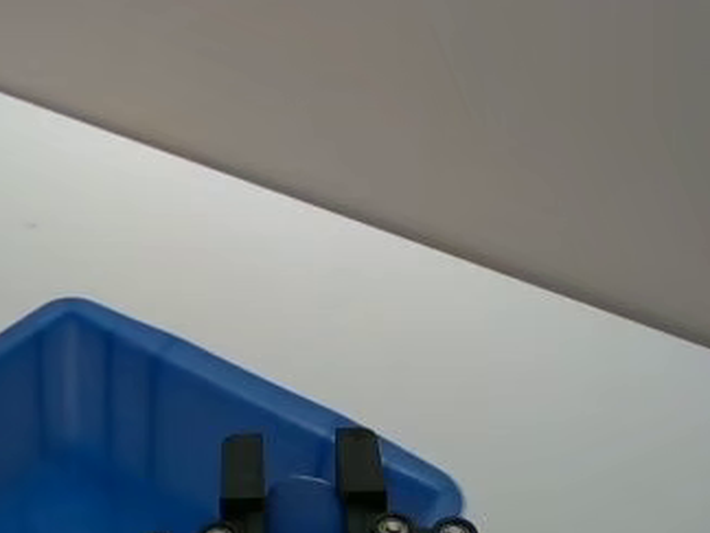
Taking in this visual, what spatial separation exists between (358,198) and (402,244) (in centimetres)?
4.8

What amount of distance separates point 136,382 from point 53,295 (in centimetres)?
15.0

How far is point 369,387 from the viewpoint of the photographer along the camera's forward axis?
0.448m

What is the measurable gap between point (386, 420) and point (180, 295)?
0.139 metres

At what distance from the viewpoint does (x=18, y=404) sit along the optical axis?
13.11 inches

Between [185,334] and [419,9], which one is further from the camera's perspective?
[419,9]

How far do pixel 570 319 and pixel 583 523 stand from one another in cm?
16.0

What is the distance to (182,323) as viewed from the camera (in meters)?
0.463

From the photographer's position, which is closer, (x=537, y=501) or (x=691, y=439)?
(x=537, y=501)

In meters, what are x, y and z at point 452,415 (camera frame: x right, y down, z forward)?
(0.048, 0.074, 0.441)

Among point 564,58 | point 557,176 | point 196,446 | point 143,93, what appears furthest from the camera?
point 143,93

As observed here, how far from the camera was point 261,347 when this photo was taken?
0.460 metres

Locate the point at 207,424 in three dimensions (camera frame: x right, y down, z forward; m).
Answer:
(-0.057, 0.061, 0.331)

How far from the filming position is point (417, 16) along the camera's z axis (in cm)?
51.7

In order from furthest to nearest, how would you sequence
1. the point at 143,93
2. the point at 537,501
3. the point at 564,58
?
1. the point at 143,93
2. the point at 564,58
3. the point at 537,501

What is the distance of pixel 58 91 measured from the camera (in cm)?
65.4

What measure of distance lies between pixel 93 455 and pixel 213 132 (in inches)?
12.02

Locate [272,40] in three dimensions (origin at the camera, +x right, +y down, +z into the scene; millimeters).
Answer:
(-55, -149, 563)

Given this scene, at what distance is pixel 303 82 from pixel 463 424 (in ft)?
0.835

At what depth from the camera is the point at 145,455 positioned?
14.01 inches

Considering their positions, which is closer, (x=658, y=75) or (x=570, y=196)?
(x=658, y=75)

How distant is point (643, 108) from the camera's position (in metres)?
0.491

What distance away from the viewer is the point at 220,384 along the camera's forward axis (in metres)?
0.320
